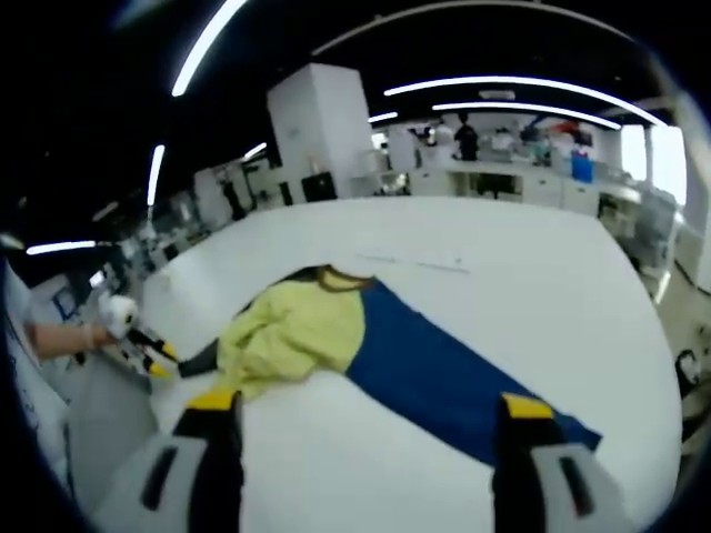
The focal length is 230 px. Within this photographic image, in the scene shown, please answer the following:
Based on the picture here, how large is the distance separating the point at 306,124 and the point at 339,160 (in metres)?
0.702

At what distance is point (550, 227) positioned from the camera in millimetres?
534

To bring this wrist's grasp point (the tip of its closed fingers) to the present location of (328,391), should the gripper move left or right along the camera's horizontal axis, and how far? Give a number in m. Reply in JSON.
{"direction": "left", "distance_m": 0.058}

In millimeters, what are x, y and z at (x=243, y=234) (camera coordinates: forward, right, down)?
(1155, -683, -299)

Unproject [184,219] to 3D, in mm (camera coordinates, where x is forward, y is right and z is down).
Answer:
(4194, -4366, -1668)

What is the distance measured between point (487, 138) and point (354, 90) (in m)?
3.591

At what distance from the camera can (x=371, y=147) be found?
118.75 inches

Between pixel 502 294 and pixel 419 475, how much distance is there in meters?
0.308

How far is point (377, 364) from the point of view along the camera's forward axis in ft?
0.922

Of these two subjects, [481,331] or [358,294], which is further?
[358,294]

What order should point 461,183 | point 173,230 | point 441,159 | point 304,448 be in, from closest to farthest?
point 304,448 → point 441,159 → point 461,183 → point 173,230

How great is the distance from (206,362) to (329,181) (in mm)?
2722

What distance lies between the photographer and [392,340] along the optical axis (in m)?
0.315

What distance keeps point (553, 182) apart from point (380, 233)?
1936 mm

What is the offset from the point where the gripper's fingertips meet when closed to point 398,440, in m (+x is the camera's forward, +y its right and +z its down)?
(0.070, 0.021, 0.098)

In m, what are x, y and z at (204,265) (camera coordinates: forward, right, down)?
(0.860, -0.719, -0.100)

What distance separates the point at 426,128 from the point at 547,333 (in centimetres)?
505.4

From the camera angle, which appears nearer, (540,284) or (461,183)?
(540,284)

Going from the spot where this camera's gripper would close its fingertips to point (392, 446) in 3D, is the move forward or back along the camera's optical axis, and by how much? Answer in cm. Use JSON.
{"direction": "forward", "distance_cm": 6.5}

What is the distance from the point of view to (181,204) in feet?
13.308

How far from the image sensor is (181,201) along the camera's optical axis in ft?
13.226

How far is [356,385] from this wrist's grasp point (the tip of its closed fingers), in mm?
156

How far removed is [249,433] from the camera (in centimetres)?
22.1

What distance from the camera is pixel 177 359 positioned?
1.079 ft

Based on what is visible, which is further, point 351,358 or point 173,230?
point 173,230

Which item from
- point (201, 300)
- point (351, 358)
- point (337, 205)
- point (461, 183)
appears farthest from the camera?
point (461, 183)

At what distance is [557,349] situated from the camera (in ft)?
0.746
